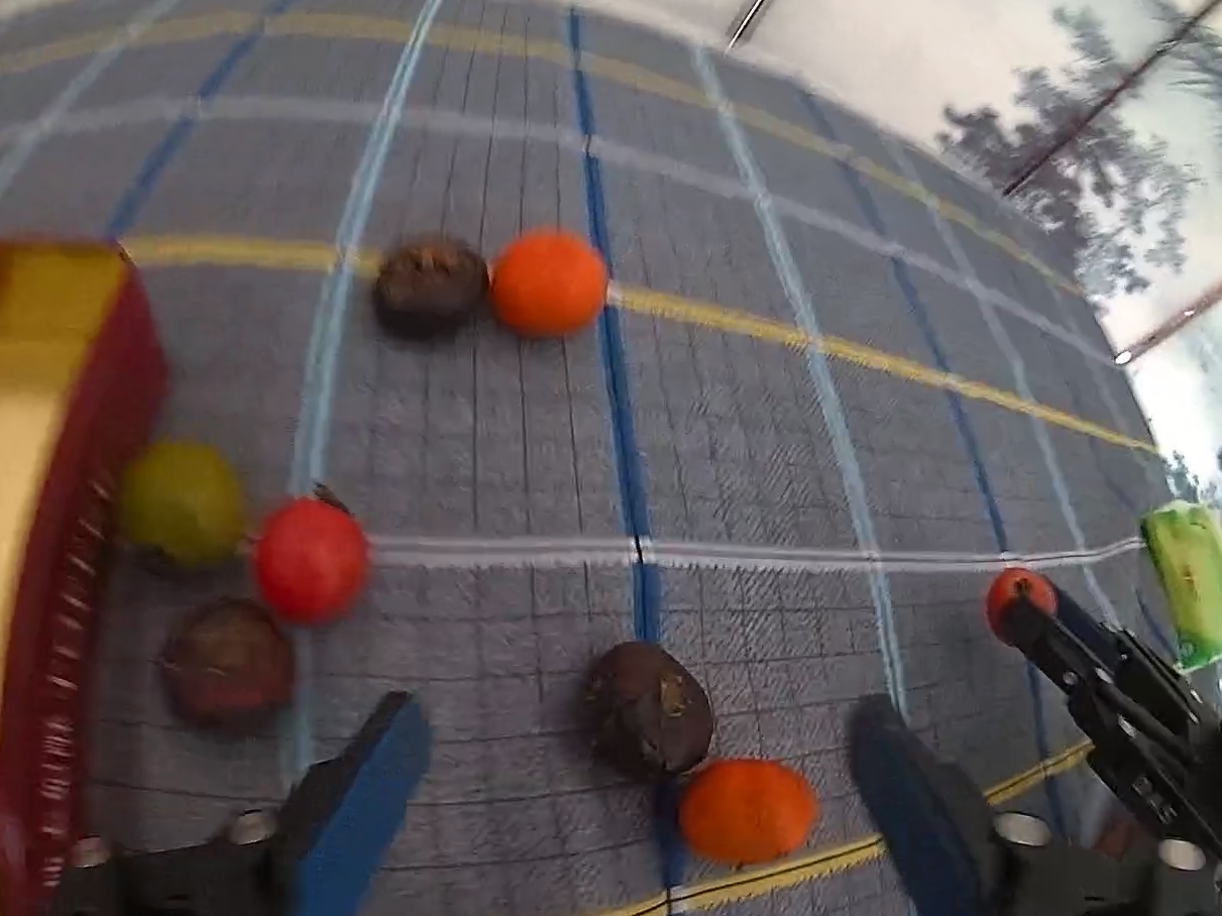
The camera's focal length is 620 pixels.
Question: Find the distance between the orange fruit near (551,282) and the camera.
Answer: 7.5 inches

Question: Find the distance between the dark brown fruit near (646,710) and the camera.
Answer: 6.1 inches

Question: Find the distance between the green fruit near (181,505) and the camera.
Answer: 4.7 inches

Question: How wide should I open the fingers to get around the dark brown fruit near (646,710)?
Answer: 1.5 inches

